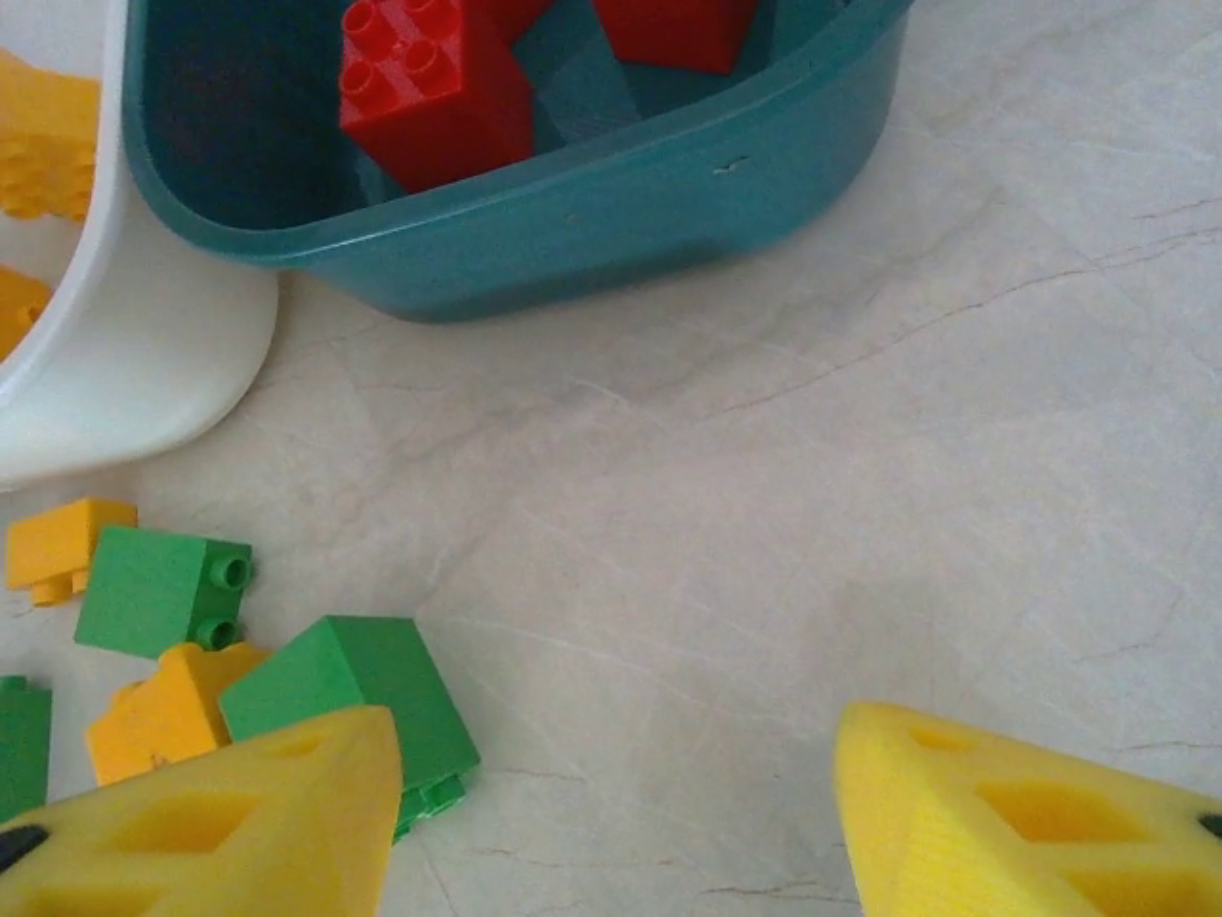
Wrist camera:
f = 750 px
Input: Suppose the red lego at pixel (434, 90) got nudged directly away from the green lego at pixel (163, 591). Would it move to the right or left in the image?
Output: Right
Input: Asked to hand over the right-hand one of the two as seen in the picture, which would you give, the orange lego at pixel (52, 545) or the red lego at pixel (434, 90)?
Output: The red lego
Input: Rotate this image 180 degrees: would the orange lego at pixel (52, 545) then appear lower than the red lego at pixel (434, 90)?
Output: No
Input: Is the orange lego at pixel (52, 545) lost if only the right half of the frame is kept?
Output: Yes
